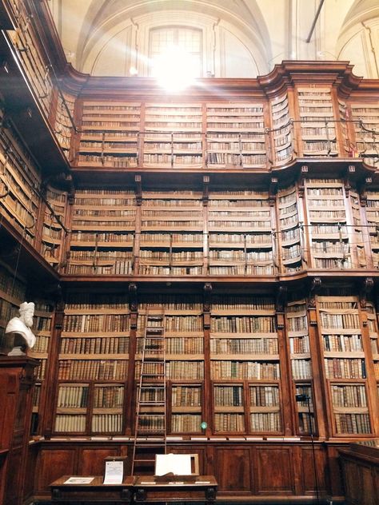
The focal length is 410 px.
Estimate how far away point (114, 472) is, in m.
3.531
